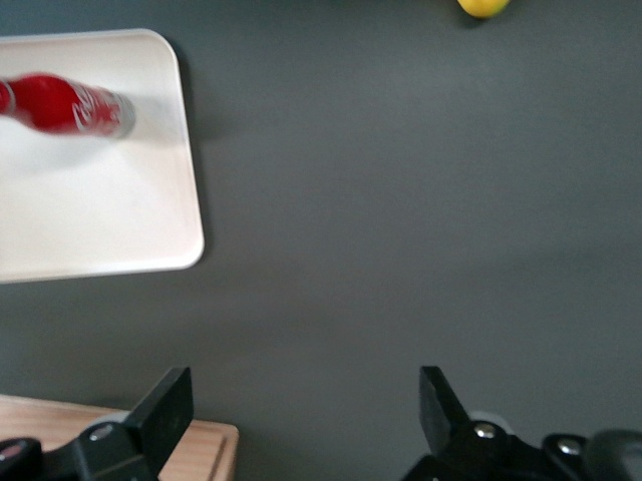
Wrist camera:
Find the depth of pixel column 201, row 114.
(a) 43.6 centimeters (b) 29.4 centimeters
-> (a) 43.6 centimeters
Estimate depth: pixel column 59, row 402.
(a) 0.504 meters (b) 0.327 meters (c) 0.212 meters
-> (a) 0.504 meters
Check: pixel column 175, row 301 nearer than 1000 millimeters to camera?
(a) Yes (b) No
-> (a) Yes
